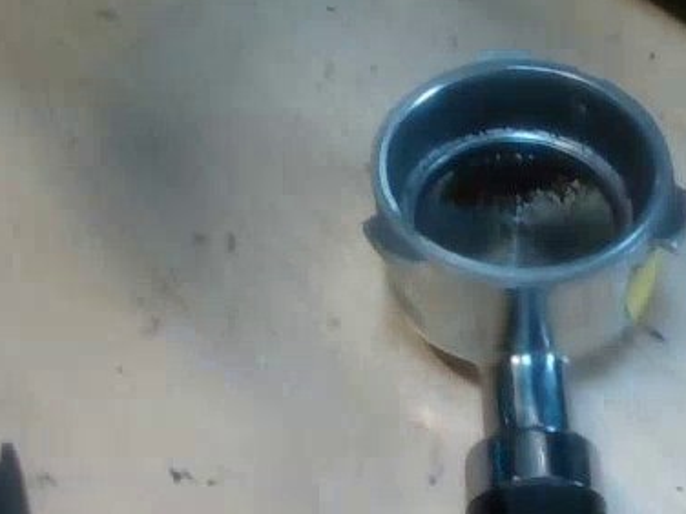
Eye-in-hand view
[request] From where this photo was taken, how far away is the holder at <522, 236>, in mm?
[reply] Approximately 236 millimetres.
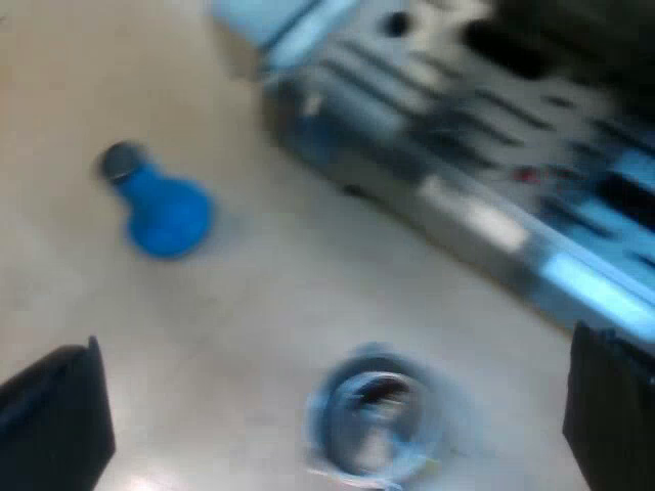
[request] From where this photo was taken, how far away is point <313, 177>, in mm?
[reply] Approximately 376 millimetres.
